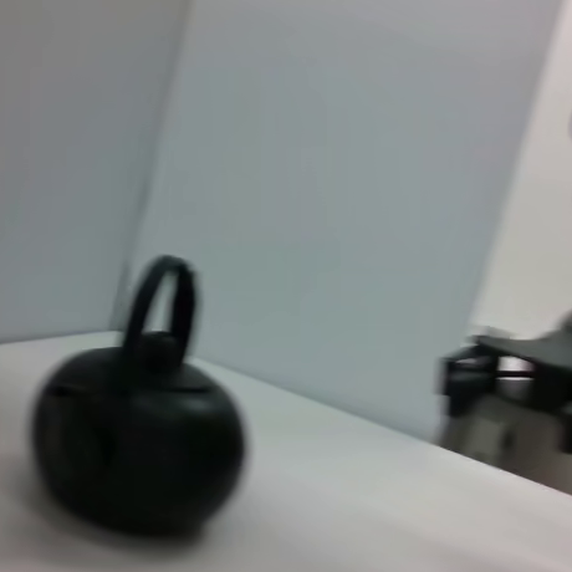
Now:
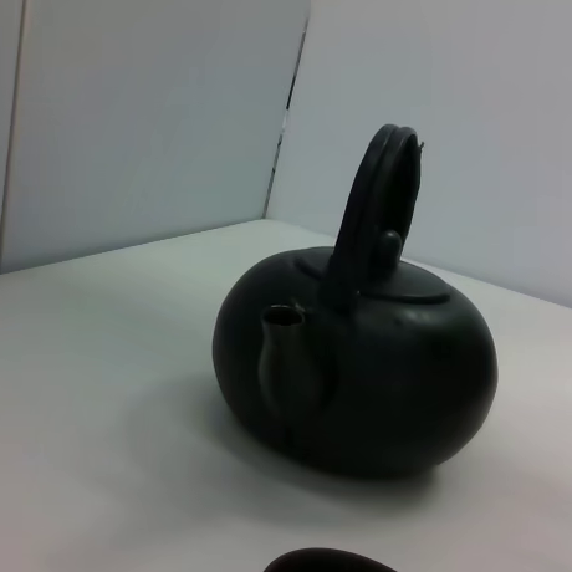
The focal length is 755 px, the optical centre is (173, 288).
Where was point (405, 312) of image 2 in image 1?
[173, 398]
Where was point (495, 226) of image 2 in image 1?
[302, 342]
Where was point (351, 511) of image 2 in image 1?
[126, 559]
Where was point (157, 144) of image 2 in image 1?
[10, 258]
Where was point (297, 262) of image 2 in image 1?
[99, 358]
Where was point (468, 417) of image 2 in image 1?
[222, 482]
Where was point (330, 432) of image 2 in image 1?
[111, 493]
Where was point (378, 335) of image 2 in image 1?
[151, 414]
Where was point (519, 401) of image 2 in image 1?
[291, 482]
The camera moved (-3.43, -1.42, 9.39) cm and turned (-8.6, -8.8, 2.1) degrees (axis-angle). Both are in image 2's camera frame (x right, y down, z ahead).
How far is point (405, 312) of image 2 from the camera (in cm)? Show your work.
Match in image 1: (173, 398)
Lens distortion: small
With the camera's turn undone = (173, 398) rotated by (8.6, 8.8, -2.1) degrees = (291, 282)
Shift in x = 291 − 405 = -114 px
Pixels from centre = 291 − 173 = 118 px
Depth = (focal length × move right − pixels from centre × move ahead) ÷ shift = (755 × (-3.43) − 118 × 9.39) ÷ (-114) = (-2589.65 − 1108.02) ÷ (-114) = -3697.67 ÷ (-114) = 32.4 cm
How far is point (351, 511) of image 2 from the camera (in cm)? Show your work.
Match in image 1: (126, 559)
Lens distortion: small
With the camera's turn undone = (126, 559) rotated by (8.6, 8.8, -2.1) degrees = (250, 437)
Shift in x = 250 − 351 = -101 px
Pixels from centre = 250 − 173 = 77 px
Depth = (focal length × move right − pixels from centre × move ahead) ÷ shift = (755 × (-3.43) − 77 × 9.39) ÷ (-101) = (-2589.65 − 723.03) ÷ (-101) = -3312.68 ÷ (-101) = 32.8 cm
